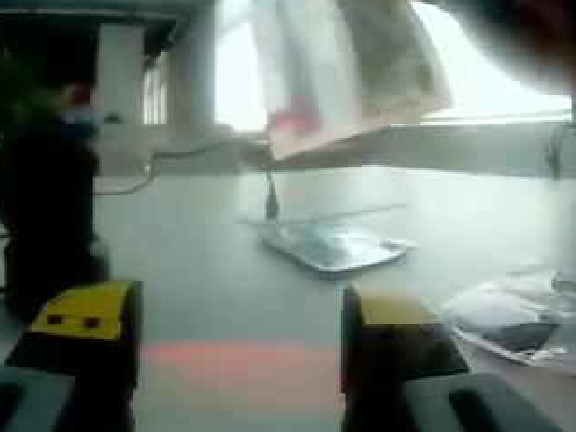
When the spot at 327,420 and the spot at 487,282 are compared by camera distance, the farther is the spot at 487,282.
When the spot at 442,280 and the spot at 241,404 are compared by camera distance, the farther is the spot at 442,280.
When the spot at 226,298 and the spot at 314,110 are compared by camera distance, the farther is the spot at 226,298.
The spot at 286,83 is at a depth of 32.2 centimetres.
As the crow flies, the spot at 314,110 to the spot at 286,83 is 4.1 centimetres.
